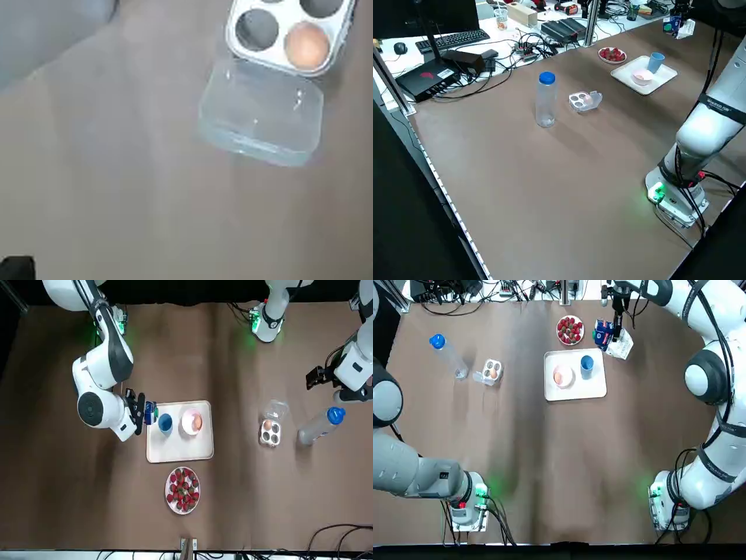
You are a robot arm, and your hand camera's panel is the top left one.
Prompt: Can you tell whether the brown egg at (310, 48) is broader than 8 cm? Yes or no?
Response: No

